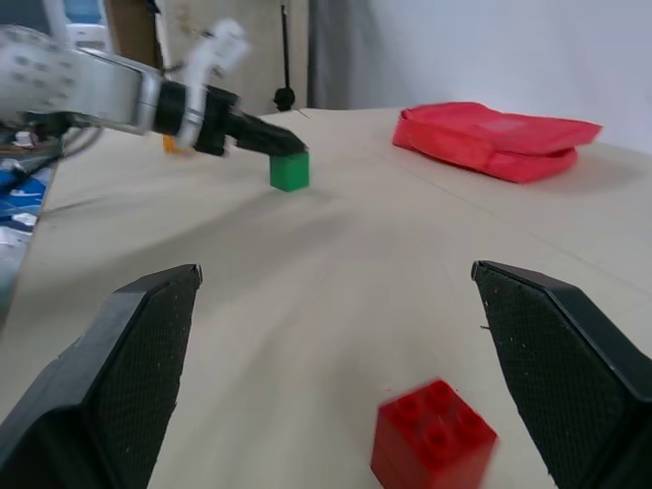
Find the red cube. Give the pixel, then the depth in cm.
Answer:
[434,437], 13.5 cm

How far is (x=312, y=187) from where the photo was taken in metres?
0.432

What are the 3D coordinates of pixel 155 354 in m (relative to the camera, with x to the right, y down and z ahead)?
(-0.030, 0.021, 0.074)

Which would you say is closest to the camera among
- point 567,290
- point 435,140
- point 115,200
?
point 567,290

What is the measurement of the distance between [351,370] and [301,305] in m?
0.061

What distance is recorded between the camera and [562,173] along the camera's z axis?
1.636ft

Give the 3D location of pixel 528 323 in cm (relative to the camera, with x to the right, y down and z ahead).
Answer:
(4.1, 1.7, 7.9)

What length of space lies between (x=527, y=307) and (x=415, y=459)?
0.261ft

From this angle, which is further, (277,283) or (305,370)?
(277,283)

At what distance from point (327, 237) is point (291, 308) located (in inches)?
3.83

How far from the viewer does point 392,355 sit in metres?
0.215

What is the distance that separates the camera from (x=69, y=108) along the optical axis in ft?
0.956

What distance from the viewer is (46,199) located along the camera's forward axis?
395 mm

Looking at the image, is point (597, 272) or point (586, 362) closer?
point (586, 362)

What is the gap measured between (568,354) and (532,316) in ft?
0.038

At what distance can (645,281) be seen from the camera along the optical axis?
0.281m

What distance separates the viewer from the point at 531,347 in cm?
7.8

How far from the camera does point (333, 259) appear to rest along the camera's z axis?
302mm
